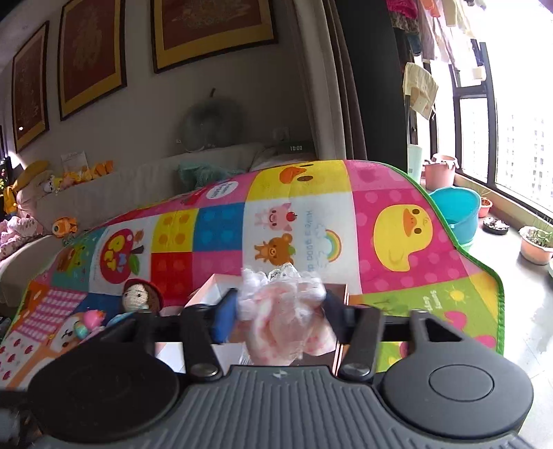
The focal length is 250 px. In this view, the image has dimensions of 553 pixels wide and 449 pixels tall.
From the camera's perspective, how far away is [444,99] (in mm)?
2358

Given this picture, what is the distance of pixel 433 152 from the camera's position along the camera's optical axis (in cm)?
288.8

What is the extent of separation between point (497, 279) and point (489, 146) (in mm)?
2324

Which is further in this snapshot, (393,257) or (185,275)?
(185,275)

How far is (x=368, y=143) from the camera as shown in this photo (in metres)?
0.856

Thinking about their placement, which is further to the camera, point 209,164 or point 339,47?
point 209,164

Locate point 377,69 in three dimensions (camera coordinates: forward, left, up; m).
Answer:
(0.767, -0.364, 0.611)

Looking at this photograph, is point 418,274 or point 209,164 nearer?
point 418,274

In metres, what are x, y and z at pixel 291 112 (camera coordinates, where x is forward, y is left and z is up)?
(1.142, -0.053, 0.581)

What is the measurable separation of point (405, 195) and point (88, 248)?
2.402 feet

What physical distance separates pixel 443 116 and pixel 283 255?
3260 millimetres

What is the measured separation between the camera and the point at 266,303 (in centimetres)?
12.2

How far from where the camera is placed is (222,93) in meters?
1.132

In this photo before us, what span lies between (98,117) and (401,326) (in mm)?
1825

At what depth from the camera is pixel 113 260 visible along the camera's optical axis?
0.491 meters

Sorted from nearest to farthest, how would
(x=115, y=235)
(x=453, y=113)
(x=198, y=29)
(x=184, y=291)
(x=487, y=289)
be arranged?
(x=487, y=289) < (x=184, y=291) < (x=115, y=235) < (x=198, y=29) < (x=453, y=113)

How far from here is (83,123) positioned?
48.57 inches

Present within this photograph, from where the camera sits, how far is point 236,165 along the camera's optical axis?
1.026 m

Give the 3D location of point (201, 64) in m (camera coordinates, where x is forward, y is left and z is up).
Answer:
(1.084, 0.409, 0.876)

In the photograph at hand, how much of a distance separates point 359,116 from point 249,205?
53.6 cm

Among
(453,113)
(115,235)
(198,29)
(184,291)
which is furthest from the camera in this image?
(453,113)

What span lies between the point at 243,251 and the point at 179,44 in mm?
1287

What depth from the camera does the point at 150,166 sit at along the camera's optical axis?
110.4cm
